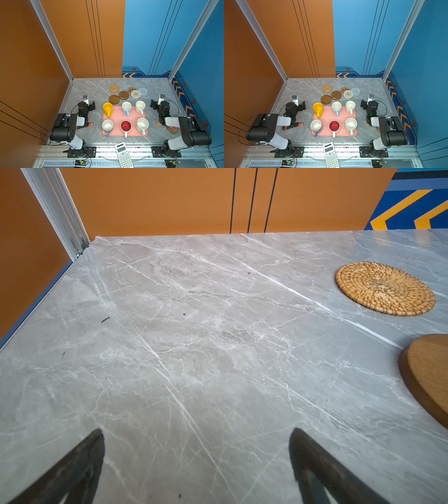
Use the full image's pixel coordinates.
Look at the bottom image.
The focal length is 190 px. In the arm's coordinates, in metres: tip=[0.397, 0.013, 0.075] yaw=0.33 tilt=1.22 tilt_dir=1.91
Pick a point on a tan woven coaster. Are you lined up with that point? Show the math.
Tan woven coaster: pixel (385, 288)
Going straight down, the gripper lands at: (198, 468)
Offset right in the image ≈ 0.251 m
Offset up in the image ≈ 0.179 m
Image right, in the arm's axes = (cos(yaw), sin(yaw)) = (cos(0.33), sin(0.33)) = (0.946, 0.324)
Image up, in the arm's axes = (-sin(yaw), cos(yaw)) = (-0.324, 0.946)
Move = offset right × image right + offset up × image up = 0.251 × (0.946, 0.324) + 0.179 × (-0.324, 0.946) = (0.179, 0.251) m
Target = tip + move = (0.397, 0.013) + (0.179, 0.251) = (0.576, 0.264) m
Length of the move = √(0.179² + 0.251²) = 0.308 m
Lined up (within 0.02 m)? 0.308 ≥ 0.02, so no
